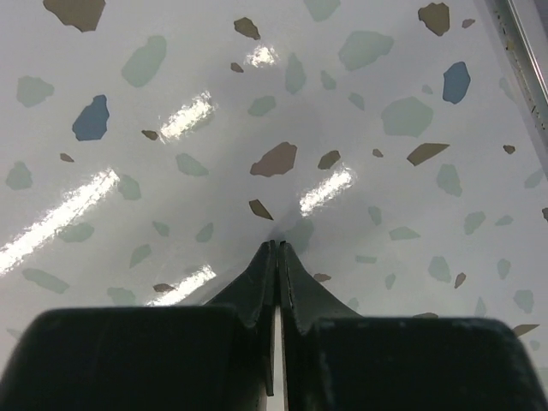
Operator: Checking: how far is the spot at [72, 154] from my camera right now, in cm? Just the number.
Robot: 13.1
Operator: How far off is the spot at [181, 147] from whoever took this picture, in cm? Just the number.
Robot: 13.4
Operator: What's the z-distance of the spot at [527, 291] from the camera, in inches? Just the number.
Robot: 6.8
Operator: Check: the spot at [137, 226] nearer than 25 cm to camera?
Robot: yes
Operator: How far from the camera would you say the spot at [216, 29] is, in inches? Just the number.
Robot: 4.8
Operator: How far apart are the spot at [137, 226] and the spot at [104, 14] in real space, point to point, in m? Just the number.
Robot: 0.080
